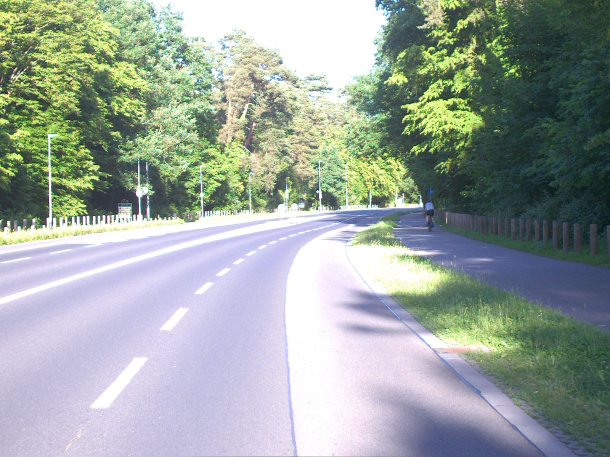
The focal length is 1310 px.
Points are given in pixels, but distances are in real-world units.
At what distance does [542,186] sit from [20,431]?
38.5m

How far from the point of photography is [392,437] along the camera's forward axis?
8741 millimetres

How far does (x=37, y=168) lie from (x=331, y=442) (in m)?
66.4

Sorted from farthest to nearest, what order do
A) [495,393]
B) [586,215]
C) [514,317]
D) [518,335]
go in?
[586,215] > [514,317] > [518,335] > [495,393]

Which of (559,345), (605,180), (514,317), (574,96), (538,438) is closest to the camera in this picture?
(538,438)

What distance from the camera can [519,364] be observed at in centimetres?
1255

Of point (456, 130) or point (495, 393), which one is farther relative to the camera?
point (456, 130)

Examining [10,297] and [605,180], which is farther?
[605,180]

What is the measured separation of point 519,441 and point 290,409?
1.92m

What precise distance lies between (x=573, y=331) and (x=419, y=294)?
7.25 meters

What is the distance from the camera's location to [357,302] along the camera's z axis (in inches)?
814

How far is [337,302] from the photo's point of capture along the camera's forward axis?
798 inches

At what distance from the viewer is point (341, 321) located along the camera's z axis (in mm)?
17279

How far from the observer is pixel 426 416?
973 cm

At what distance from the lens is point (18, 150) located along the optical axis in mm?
65704

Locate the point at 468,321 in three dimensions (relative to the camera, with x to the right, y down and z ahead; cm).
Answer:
(207, 118, 1662)

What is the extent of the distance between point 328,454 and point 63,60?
73.2m

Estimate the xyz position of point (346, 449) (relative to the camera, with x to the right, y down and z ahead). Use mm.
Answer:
(263, 1395, 8308)

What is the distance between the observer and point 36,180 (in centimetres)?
7241

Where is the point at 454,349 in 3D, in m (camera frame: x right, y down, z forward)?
(1.62, 1.30, 14.20)

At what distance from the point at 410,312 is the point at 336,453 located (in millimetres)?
10820

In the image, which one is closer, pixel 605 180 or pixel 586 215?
pixel 605 180

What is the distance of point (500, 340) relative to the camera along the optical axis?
14.6m
